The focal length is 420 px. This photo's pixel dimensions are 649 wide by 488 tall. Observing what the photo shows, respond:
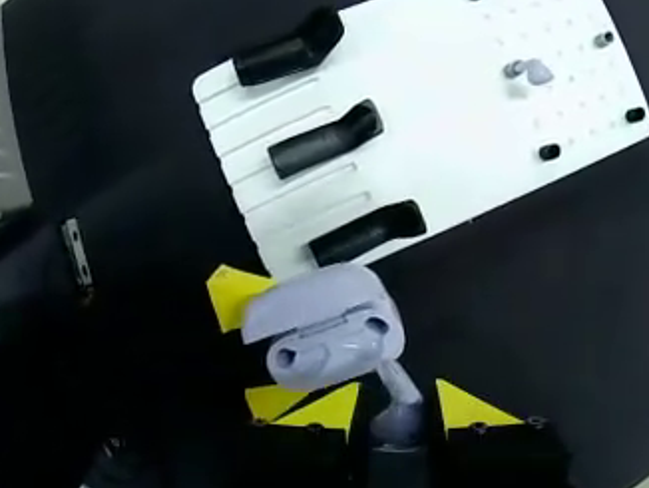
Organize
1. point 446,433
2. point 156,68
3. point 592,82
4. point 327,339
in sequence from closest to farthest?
point 446,433 < point 327,339 < point 592,82 < point 156,68

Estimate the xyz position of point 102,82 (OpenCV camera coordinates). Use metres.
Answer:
(-0.173, -0.116, 0.269)

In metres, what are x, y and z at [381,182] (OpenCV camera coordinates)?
(0.034, -0.038, 0.255)

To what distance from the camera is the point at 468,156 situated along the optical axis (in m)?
0.25

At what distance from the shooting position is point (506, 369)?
26.9 cm

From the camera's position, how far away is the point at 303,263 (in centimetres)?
26.7

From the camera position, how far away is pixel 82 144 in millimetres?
276

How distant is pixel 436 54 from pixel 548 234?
5.55 inches

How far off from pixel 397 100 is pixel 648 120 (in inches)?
7.46

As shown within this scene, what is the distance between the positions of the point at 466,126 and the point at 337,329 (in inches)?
6.72

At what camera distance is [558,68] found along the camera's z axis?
0.23m

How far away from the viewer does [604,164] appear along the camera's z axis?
0.24 m

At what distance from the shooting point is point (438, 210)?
25.5 cm

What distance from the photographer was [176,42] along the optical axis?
0.26 meters

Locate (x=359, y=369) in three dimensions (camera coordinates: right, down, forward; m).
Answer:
(0.011, 0.043, 0.141)

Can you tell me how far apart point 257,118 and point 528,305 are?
219 millimetres

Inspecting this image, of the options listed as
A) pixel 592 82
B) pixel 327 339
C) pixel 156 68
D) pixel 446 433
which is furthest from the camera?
pixel 156 68

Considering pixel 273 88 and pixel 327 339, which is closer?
pixel 327 339

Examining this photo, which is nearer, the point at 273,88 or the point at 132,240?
the point at 273,88

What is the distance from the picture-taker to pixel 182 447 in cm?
29.9

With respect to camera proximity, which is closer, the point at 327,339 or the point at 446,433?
the point at 446,433

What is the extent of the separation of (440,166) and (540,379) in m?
0.17
